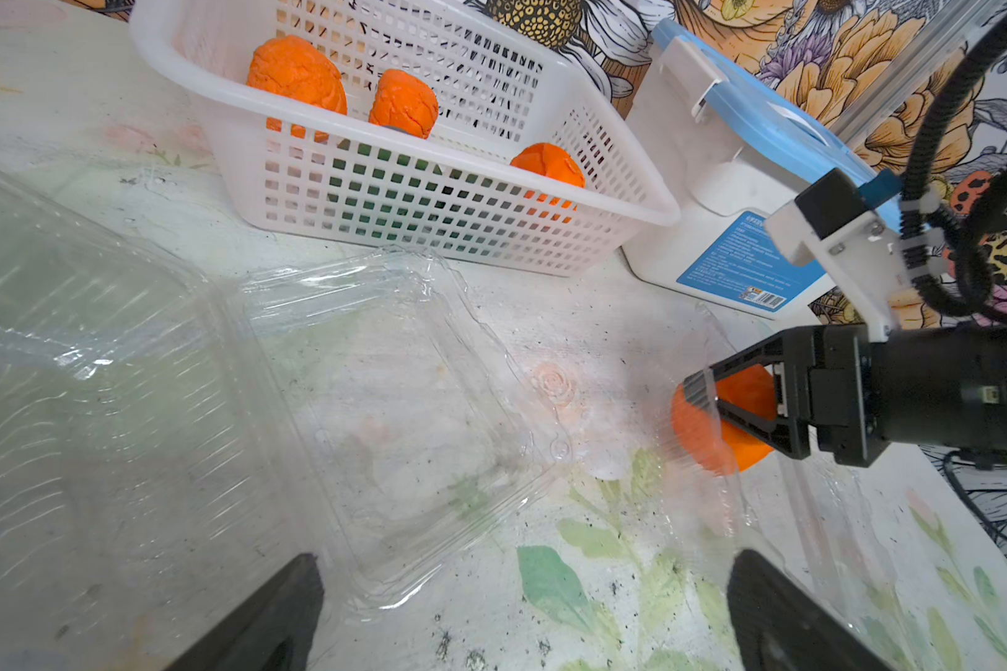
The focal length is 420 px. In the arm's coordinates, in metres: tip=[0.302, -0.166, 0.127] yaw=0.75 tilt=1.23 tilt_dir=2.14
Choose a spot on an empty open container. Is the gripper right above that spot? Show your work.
Empty open container: at (398, 394)
Going straight down, the gripper lands at: (403, 650)
Error right in the picture ≈ -0.026 m
Error up in the picture ≈ 0.117 m
Picture right, in the arm's axes = (cos(yaw), sin(yaw)) = (cos(0.75), sin(0.75)) = (0.732, 0.682)
Picture up, in the arm's axes = (-sin(yaw), cos(yaw)) = (-0.682, 0.732)
Move = error right · picture right + error up · picture up = -0.026 · (0.732, 0.682) + 0.117 · (-0.682, 0.732) = (-0.099, 0.068) m
New position = tip + move = (0.302, -0.166) + (-0.099, 0.068) = (0.203, -0.098) m
Length of the move = √((-0.099)² + 0.068²) = 0.120 m
Lined up (within 0.02 m)? 0.120 ≥ 0.02, so no
